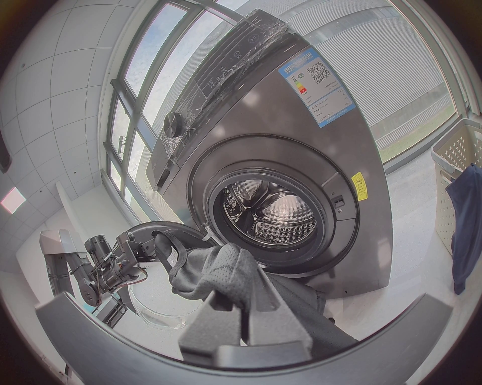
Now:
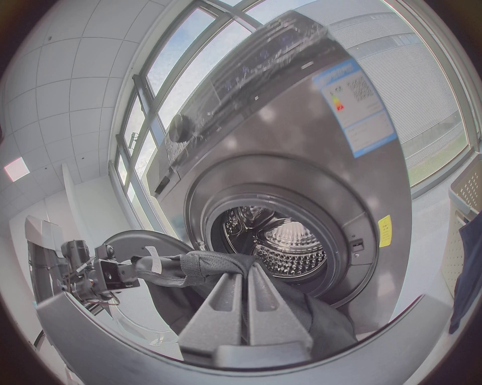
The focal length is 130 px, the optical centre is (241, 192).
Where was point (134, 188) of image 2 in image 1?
[130, 191]
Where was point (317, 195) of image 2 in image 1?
[296, 163]
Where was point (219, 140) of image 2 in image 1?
[209, 130]
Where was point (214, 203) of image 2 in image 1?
[213, 184]
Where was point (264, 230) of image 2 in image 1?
[261, 208]
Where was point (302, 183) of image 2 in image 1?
[282, 155]
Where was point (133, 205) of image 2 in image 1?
[132, 207]
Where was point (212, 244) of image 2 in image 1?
[216, 223]
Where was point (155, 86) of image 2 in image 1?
[135, 87]
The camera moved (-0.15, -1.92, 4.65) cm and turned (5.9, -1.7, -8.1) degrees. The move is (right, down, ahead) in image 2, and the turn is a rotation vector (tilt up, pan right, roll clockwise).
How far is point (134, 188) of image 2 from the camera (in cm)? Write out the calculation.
In image 1: (130, 191)
Lens distortion: too large to triangulate
Depth by eye ≈ 222.6 cm
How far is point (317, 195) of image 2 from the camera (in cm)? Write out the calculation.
In image 1: (296, 163)
Lens distortion: too large to triangulate
Depth by eye ≈ 17.3 cm
